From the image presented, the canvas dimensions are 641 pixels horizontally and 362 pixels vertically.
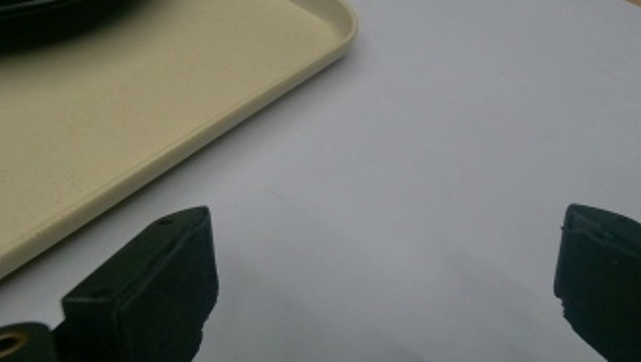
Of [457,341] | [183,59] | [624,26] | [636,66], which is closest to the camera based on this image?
[457,341]

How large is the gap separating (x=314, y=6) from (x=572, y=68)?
6.51 inches

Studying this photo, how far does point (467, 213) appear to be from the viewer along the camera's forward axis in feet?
0.55

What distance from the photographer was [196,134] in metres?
0.15

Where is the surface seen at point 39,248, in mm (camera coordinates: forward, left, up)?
(123, 79, -19)

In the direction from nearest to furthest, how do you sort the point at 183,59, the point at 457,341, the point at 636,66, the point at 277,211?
1. the point at 457,341
2. the point at 277,211
3. the point at 183,59
4. the point at 636,66

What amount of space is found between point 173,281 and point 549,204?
164 mm

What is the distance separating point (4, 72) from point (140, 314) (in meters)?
0.16

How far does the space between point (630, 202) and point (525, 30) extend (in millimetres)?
150

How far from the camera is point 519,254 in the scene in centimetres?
15.8

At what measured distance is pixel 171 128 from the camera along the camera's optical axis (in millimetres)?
170

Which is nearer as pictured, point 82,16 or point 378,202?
point 378,202

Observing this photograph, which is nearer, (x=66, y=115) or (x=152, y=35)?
(x=66, y=115)

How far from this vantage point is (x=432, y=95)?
0.22 meters

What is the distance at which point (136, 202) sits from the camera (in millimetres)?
147

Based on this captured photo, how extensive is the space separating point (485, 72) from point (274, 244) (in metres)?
0.17

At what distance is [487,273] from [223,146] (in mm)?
112

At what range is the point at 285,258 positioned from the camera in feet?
0.46

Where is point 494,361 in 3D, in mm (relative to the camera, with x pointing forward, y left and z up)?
(129, -56, -58)

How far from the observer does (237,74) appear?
0.20 meters

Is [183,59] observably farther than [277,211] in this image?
Yes

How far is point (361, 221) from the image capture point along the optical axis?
6.15 inches

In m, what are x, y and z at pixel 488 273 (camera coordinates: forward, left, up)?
(0.150, -0.062, -0.034)
